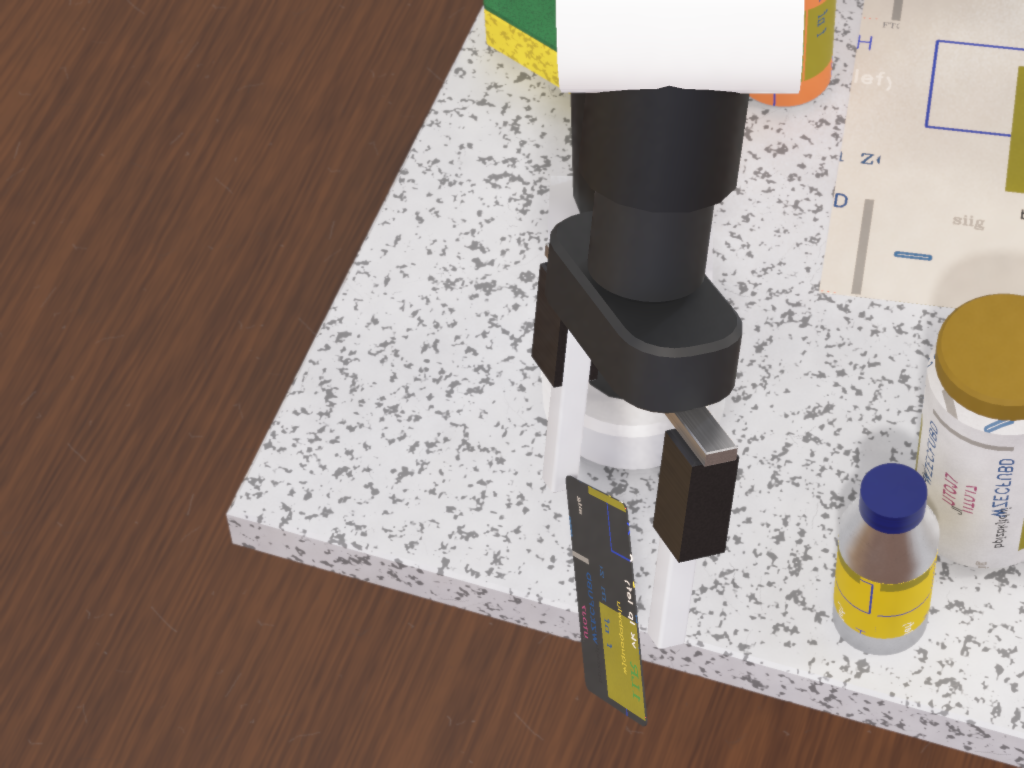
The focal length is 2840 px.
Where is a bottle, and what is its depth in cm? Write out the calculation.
Location: (886, 562)
Endpoints: (837, 553), (935, 564)
Apparent size = √((935 - 837)² + (564 - 553)²) = 99 px
True size ≈ 4.4 cm
Depth = focal length · true size / apparent size = 2840 · 4.4 / 99 = 126.2 cm
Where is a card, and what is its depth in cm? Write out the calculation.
Location: (606, 598)
Endpoints: (595, 488), (617, 709)
Apparent size = √((617 - 595)² + (709 - 488)²) = 222 px
True size ≈ 8.6 cm
Depth = focal length · true size / apparent size = 2840 · 8.6 / 222 = 110.0 cm
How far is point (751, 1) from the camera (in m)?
0.87
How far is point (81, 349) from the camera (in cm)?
224.7
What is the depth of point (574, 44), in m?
0.88
